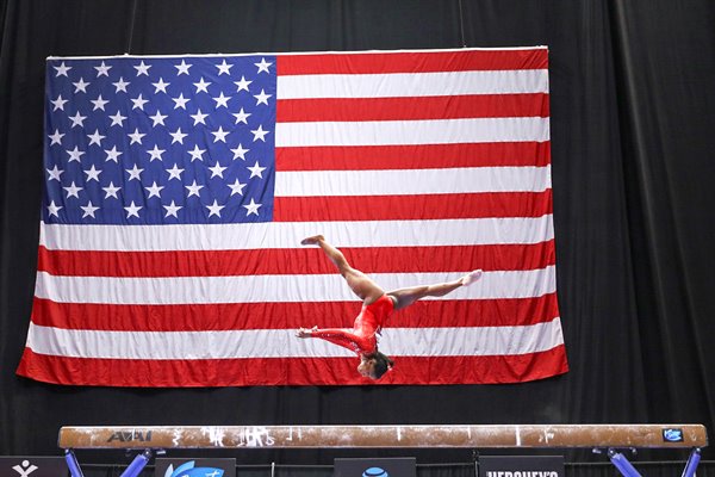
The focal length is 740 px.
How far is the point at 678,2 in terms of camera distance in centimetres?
875

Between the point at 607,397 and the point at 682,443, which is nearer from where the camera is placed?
the point at 682,443

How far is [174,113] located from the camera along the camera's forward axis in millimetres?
8625

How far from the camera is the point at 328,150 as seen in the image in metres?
8.38

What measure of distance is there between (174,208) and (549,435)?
4927mm

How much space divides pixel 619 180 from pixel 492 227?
159 cm

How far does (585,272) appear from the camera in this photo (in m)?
8.22

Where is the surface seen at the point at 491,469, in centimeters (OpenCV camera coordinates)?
(122, 210, 674)

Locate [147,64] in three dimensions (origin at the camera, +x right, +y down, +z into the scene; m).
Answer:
(-2.48, -2.04, 8.73)

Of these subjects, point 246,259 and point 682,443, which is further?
point 246,259

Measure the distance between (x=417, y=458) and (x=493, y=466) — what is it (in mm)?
1316

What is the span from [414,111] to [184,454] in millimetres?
4531

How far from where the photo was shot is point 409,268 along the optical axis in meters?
8.09

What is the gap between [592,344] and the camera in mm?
8039

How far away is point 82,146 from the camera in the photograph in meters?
8.61

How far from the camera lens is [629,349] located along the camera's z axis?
8.01m

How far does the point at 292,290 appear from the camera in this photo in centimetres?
812

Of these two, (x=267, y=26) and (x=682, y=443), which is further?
(x=267, y=26)

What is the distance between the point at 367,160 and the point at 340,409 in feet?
9.07

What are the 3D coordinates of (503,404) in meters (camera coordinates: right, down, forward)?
(1.57, 1.79, 7.97)

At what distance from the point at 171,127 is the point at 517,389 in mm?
4906
